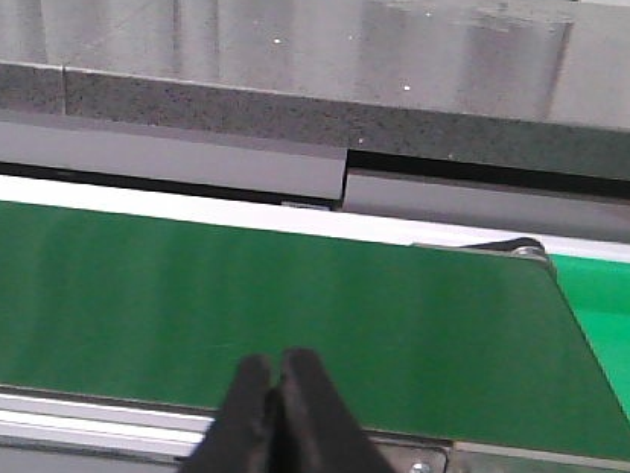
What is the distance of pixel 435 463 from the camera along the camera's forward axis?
0.931ft

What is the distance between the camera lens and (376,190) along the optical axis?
0.601 m

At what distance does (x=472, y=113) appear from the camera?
0.561 meters

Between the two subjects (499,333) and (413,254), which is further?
(413,254)

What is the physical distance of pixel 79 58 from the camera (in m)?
0.571

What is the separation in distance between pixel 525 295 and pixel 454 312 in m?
0.046

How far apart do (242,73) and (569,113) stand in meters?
0.255

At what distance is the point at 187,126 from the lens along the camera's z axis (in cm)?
56.5

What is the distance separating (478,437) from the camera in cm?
28.8

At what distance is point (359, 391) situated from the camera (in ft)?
0.998

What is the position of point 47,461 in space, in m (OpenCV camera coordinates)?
(-0.111, 0.094, 0.312)

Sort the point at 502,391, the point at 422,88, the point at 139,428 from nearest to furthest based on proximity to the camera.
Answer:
1. the point at 139,428
2. the point at 502,391
3. the point at 422,88

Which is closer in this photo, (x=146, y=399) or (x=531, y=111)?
(x=146, y=399)

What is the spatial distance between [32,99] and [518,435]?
16.97 inches

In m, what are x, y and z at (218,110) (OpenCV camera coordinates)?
(-0.073, -0.095, 0.559)

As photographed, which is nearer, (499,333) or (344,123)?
(499,333)

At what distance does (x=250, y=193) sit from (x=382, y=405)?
0.332 meters

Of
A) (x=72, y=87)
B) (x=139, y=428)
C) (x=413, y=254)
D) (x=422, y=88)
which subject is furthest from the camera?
(x=422, y=88)

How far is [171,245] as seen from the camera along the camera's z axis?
1.269 ft

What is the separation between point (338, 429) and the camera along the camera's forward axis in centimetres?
8.9

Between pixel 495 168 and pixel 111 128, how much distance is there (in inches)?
11.93

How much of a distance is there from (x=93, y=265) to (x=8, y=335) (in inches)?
2.49

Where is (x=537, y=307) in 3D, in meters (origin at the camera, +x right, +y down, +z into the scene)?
(0.109, 0.035, 0.377)
